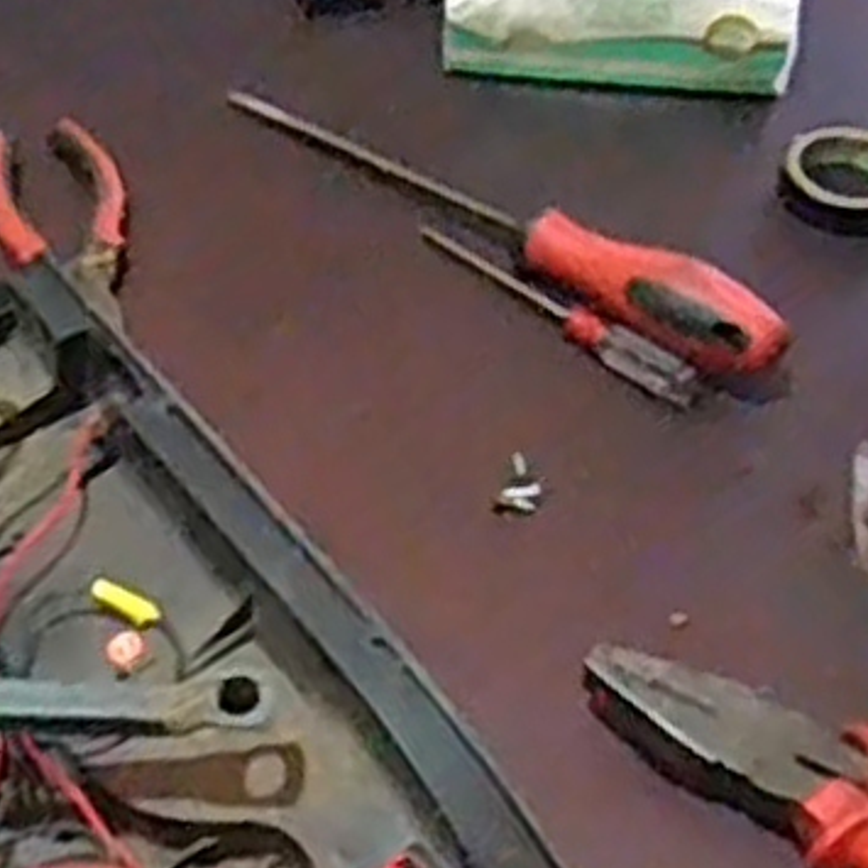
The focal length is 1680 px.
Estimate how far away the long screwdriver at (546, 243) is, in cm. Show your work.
Opposite edges: (248, 93), (749, 374)
Actual size parallel to the image plane ~ 21.3 cm
Size in the image = sqrt((749 - 248)**2 + (374 - 93)**2) = 574 px
Depth = focal length * actual size / size in the image = 1680 * 21.3 / 574 = 62.3 cm
